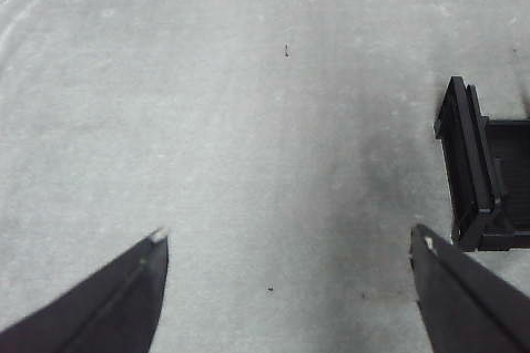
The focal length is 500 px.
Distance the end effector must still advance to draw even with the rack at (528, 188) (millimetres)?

278 millimetres

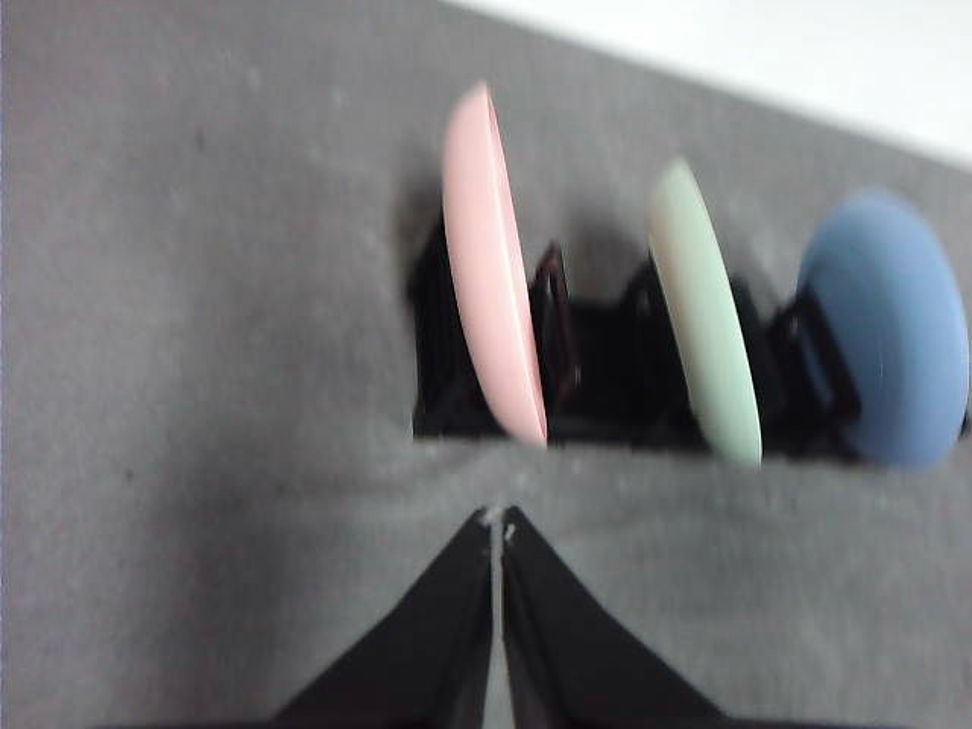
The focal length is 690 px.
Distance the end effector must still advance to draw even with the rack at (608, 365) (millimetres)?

362 millimetres

